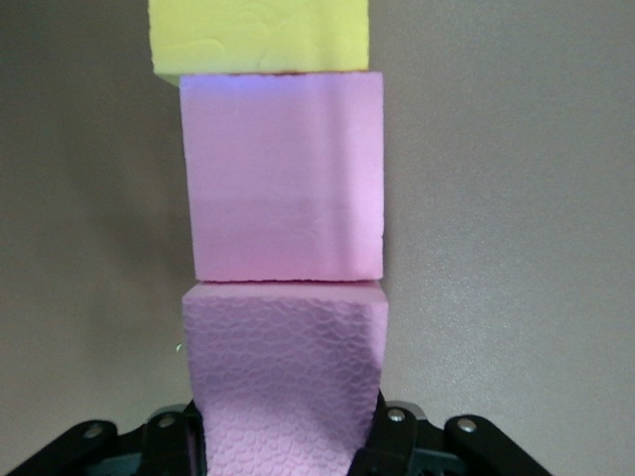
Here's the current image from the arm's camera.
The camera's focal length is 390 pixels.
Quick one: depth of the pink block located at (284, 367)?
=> 11.8 cm
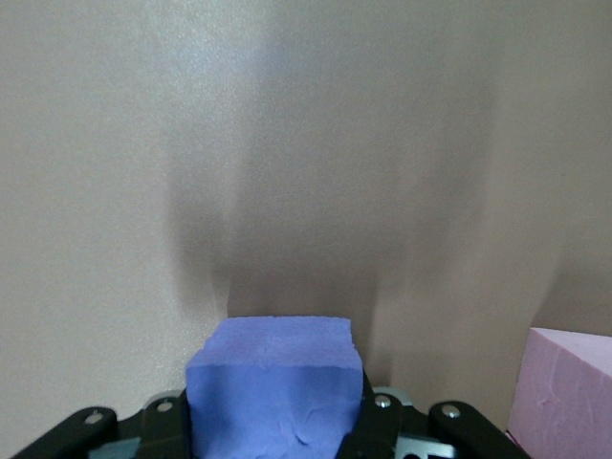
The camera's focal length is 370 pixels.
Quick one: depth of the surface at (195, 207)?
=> 16.4 cm
